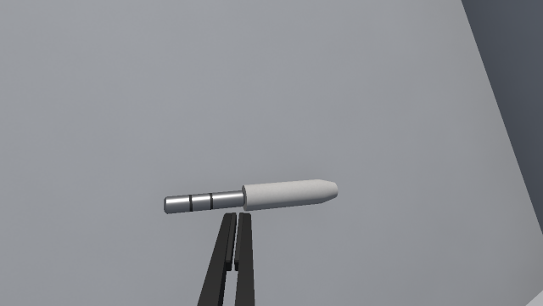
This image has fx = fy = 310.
Query: am I lined up on the bin @ (266, 113) to within 2cm
(Y/N)
Result: N.
Query: Please check if the fingers are aligned to the surface at (240, 157) within 4cm. (Y/N)
Result: Y.
Query: Quick one: fingertip distance to the plug @ (256, 196)? Round it.
Result: 1cm.
